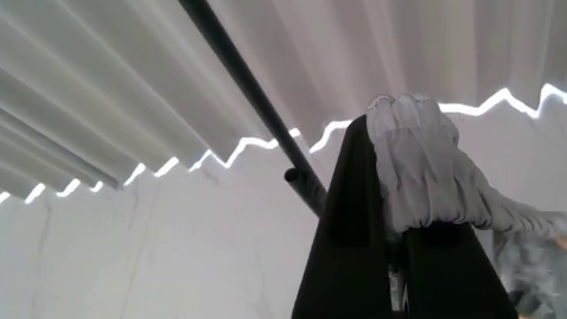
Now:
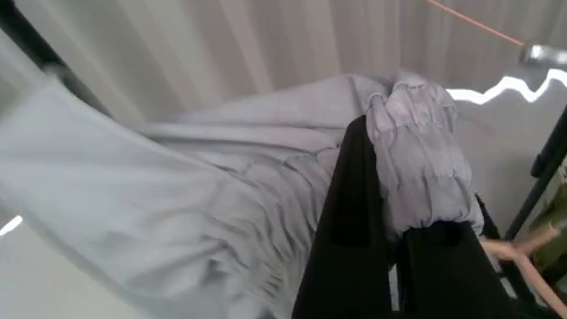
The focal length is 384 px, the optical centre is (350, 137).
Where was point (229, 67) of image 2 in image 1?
[357, 39]
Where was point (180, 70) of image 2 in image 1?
[310, 43]
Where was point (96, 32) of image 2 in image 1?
[238, 5]
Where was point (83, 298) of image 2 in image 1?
[217, 246]
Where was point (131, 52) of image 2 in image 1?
[267, 25]
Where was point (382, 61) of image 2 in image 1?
[523, 35]
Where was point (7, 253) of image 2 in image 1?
[161, 198]
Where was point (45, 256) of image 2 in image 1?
[189, 206]
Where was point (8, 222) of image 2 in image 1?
[162, 172]
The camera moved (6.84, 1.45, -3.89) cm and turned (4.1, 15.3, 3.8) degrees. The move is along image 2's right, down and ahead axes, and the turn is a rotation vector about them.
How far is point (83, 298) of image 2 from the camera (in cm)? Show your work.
Same point in image 1: (217, 246)
Lens distortion: too large to triangulate
Depth by eye ~ 125.3 cm
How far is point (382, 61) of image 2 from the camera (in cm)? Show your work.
Same point in image 1: (523, 35)
Lens distortion: small
Corrected for the turn = (523, 35) rotated by (-4.1, -15.3, -3.8) degrees = (403, 64)
Parallax in x = 403 - 382 = 21 px
Pixels from centre = 403 - 350 = 53 px
Depth = (focal length * move right - pixels from centre * move ahead) / parallax = (384 * 6.84 - 53 * (-3.89)) / 21 = (2626.56 - (-206.17)) / 21 = 2832.73 / 21 = 134.9 cm
